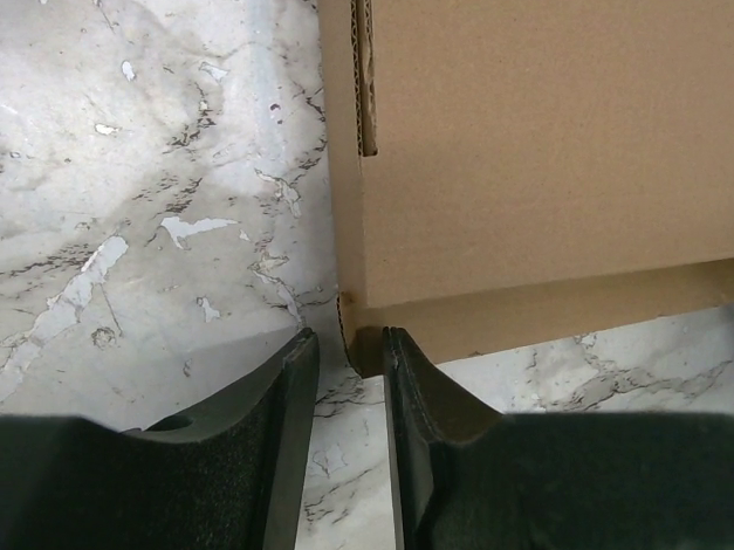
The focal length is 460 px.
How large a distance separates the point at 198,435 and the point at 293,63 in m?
0.11

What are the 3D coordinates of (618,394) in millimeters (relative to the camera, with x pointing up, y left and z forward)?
(-55, -115, 205)

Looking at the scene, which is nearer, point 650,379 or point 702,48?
point 702,48

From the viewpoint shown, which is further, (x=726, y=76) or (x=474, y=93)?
(x=726, y=76)

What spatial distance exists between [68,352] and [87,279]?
2.2 centimetres

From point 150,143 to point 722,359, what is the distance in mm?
270

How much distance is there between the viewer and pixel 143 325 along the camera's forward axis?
5.37 inches

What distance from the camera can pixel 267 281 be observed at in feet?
0.48

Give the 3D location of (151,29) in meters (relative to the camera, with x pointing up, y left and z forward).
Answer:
(0.067, 0.059, 0.125)

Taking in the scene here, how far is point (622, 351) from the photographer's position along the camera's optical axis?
7.92 inches

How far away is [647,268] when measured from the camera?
0.15 metres

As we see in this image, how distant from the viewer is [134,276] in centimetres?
13.3

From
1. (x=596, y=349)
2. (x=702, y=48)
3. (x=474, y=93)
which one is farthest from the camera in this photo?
(x=596, y=349)

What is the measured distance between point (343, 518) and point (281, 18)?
0.561 feet

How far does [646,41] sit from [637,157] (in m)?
0.03

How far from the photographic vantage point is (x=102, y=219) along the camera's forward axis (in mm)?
129

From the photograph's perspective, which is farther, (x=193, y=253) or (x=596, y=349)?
(x=596, y=349)

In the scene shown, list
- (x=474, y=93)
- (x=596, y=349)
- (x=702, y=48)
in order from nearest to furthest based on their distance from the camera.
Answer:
(x=474, y=93)
(x=702, y=48)
(x=596, y=349)

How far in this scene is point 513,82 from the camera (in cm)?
12.6

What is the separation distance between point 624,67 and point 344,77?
0.279ft

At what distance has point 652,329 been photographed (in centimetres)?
20.5

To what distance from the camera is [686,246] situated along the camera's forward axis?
0.514 feet

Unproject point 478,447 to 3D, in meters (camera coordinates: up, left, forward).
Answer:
(-0.014, -0.009, 0.038)
